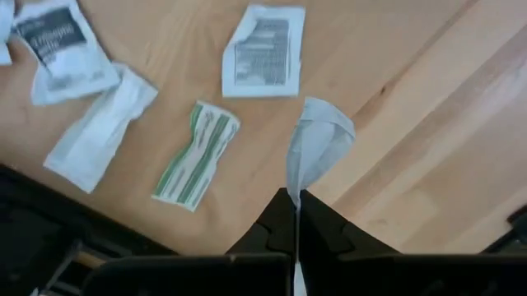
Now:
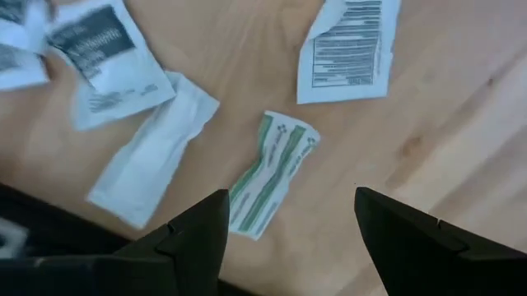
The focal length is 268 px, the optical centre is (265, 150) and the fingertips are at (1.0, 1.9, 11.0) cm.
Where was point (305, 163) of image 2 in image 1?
[230, 147]
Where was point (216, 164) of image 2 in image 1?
[155, 143]
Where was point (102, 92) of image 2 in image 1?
[57, 75]
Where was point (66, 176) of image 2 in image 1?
[26, 144]
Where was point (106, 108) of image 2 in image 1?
[60, 89]
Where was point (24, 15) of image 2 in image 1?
out of view
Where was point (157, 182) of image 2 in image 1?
[103, 154]
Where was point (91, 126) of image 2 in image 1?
[48, 102]
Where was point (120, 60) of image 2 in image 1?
[73, 50]
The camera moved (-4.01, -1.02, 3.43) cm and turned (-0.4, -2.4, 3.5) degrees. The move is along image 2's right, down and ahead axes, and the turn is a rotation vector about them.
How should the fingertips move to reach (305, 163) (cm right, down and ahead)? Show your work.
Match in image 1: (230, 147)
Lens distortion: small
With the camera's turn undone = (230, 147) rotated by (0.4, 2.4, -3.5) degrees = (241, 147)
Disparity in x = 241 - 305 = -64 px
Pixels from centre = 241 - 265 = -24 px
Depth = (focal length * move right - pixels from centre * move ahead) / disparity = (268 * (-4.01) - (-24) * 3.43) / (-64) = (-1074.68 - (-82.32)) / (-64) = -992.36 / (-64) = 15.5 cm
Right of the camera = (x - centre x) * depth / focal length = (305 - 265) * 15.5 / 268 = 2.3 cm
Down from the camera = (y - centre y) * depth / focal length = (163 - 150) * 15.5 / 268 = 0.8 cm
From the fingertips = (right, down, depth) - fingertips = (2.3, 0.8, 15.5) - (1.0, 1.9, 11.0) = (1.3, -1.1, 4.5) cm
Would the fingertips close on that exact spot? no
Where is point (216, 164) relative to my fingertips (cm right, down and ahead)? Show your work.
Match in image 1: (155, 143)
Lens distortion: small
With the camera's turn undone = (155, 143) rotated by (0.4, 2.4, -3.5) degrees = (168, 148)
Disparity in x = 168 - 216 = -48 px
Pixels from centre = 168 - 265 = -97 px
Depth = (focal length * move right - pixels from centre * move ahead) / disparity = (268 * (-4.01) - (-97) * 3.43) / (-48) = (-1074.68 - (-332.71)) / (-48) = -741.97 / (-48) = 15.5 cm
Right of the camera = (x - centre x) * depth / focal length = (216 - 265) * 15.5 / 268 = -2.8 cm
Down from the camera = (y - centre y) * depth / focal length = (164 - 150) * 15.5 / 268 = 0.8 cm
From the fingertips = (right, down, depth) - fingertips = (-2.8, 0.8, 15.5) - (1.0, 1.9, 11.0) = (-3.8, -1.1, 4.5) cm
Would the fingertips close on that exact spot? no
